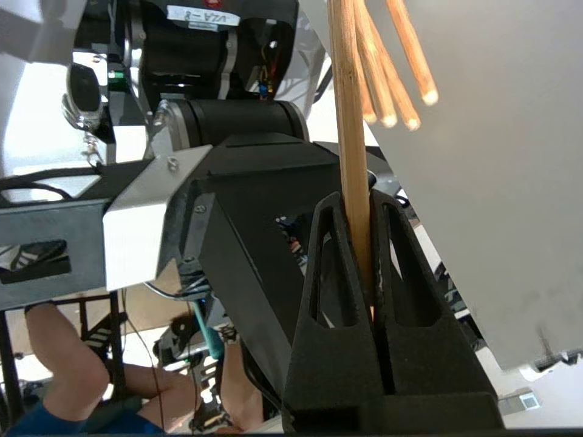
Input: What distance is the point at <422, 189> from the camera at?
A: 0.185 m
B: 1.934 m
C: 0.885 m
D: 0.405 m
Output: A: 0.185 m
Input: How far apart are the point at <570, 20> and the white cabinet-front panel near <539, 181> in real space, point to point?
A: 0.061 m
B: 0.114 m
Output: A: 0.061 m
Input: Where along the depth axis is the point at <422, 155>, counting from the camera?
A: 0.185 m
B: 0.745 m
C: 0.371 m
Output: A: 0.185 m
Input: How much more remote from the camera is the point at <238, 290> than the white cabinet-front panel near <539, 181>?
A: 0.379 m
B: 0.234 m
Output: B: 0.234 m
